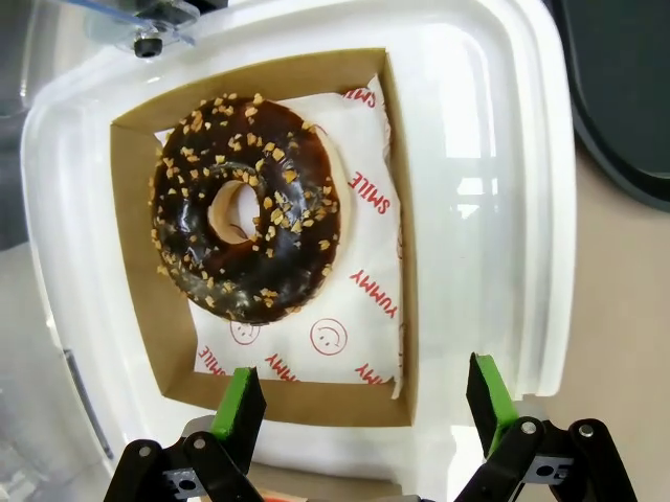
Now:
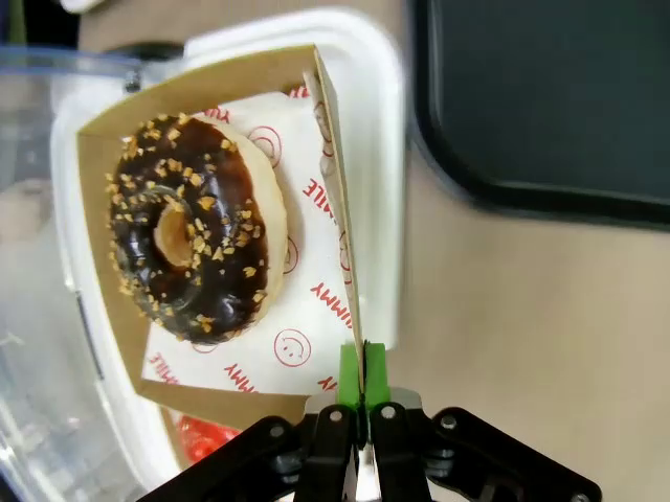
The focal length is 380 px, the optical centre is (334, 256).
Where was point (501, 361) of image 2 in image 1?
[647, 380]
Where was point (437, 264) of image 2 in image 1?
[593, 277]
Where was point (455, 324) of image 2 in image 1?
[607, 348]
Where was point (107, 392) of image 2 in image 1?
hidden
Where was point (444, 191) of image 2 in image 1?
[602, 185]
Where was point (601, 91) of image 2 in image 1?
out of view
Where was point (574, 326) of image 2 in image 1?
out of view
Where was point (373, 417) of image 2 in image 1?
on the gripper
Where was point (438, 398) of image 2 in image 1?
hidden
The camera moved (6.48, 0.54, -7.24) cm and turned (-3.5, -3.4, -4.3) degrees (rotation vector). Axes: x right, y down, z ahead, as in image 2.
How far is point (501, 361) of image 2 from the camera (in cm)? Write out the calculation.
In image 1: (647, 380)
Lens distortion: too large to triangulate
Depth by eye ≈ 20.7 cm
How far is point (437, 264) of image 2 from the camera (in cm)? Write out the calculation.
In image 1: (593, 277)
Lens distortion: too large to triangulate
Depth by eye ≈ 20.7 cm
